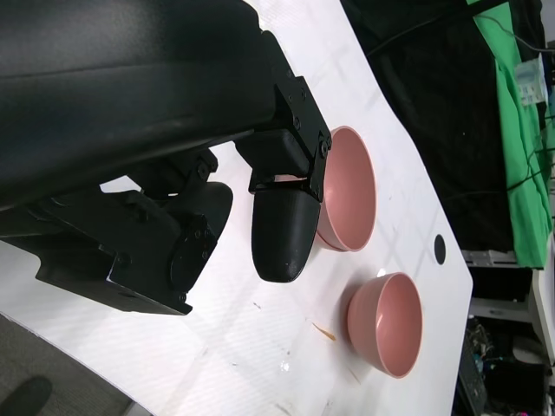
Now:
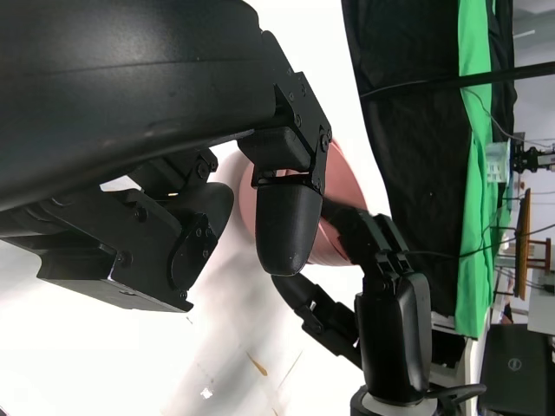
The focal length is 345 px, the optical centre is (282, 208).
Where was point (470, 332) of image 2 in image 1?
[534, 263]
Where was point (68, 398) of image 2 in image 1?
[175, 385]
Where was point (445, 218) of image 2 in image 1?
[484, 155]
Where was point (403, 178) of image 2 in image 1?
[431, 125]
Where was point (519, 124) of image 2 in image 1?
[552, 31]
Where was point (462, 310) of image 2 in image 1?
[521, 243]
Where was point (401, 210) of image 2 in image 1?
[436, 156]
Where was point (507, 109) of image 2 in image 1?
[533, 21]
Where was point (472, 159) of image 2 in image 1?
[501, 87]
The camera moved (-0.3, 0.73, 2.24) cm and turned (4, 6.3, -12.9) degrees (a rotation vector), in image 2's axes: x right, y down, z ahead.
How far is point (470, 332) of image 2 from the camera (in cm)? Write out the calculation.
Match in image 1: (534, 263)
Lens distortion: small
With the camera's turn undone = (534, 263) rotated by (-4, -6.3, 12.9) degrees = (464, 332)
Shift in x = 464 - 470 = -6 px, too small to triangulate
Depth by eye: about 106.8 cm
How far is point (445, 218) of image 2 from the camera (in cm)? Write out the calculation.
Match in image 1: (484, 155)
Lens distortion: small
With the camera's turn undone = (484, 155) rotated by (-4, -6.3, 12.9) degrees = (439, 221)
Shift in x = 439 - 445 = -6 px, too small to triangulate
Depth by eye: about 93.4 cm
